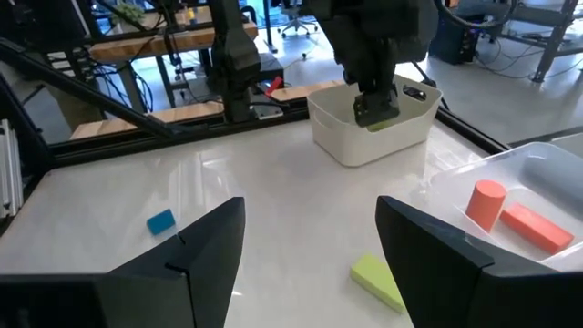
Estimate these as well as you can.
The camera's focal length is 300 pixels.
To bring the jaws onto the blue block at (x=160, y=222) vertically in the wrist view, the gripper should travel fifteen centimetres down.
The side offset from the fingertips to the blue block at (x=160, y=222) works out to eighteen centimetres to the left.
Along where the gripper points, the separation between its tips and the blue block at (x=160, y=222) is twenty-three centimetres.
